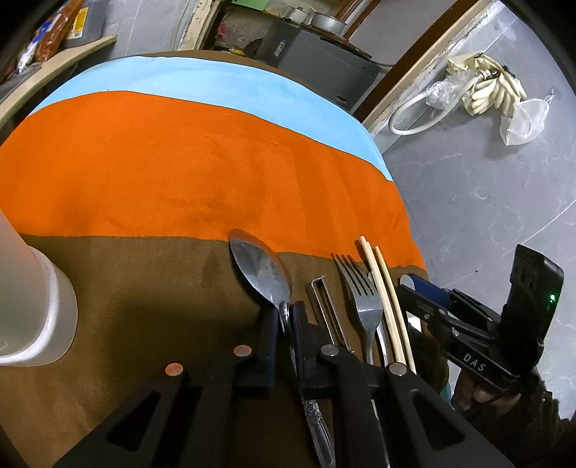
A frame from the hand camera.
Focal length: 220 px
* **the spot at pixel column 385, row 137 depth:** 746 millimeters
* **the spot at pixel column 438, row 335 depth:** 129 millimeters
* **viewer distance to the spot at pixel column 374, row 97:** 678 millimeters
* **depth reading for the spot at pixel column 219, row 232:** 127 millimeters
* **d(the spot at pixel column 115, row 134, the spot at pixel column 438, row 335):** 288 millimeters
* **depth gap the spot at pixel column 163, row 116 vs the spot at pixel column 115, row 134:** 28 millimeters
